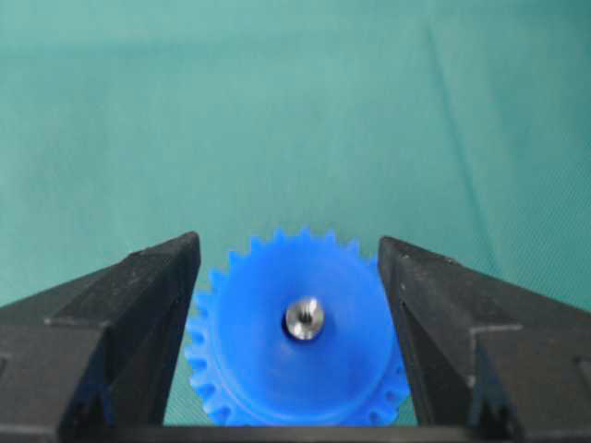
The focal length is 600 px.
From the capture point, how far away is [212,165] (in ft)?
0.861

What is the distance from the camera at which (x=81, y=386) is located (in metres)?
0.083

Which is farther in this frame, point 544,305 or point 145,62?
point 145,62

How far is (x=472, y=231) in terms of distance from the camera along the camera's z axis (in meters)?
0.250

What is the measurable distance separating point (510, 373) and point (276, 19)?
0.815ft

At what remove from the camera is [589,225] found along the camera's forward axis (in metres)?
0.251

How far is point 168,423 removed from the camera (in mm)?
221

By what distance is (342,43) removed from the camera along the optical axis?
29.1 centimetres

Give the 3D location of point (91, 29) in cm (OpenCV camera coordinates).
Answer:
(-9.8, -9.9, 29.4)

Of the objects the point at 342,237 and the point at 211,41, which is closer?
the point at 342,237

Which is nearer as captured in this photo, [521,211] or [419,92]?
[521,211]

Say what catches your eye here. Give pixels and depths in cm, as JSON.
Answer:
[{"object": "medium gear", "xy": [249, 341], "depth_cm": 18.6}, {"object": "shaft", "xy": [304, 318], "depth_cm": 18.7}]

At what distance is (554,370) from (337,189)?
0.590ft

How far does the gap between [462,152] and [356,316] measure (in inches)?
4.42

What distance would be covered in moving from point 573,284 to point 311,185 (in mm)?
114

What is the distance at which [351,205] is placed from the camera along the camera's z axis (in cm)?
25.5

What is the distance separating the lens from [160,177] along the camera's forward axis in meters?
0.260

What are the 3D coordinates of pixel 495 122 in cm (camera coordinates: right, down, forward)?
(9.2, -4.9, 27.3)
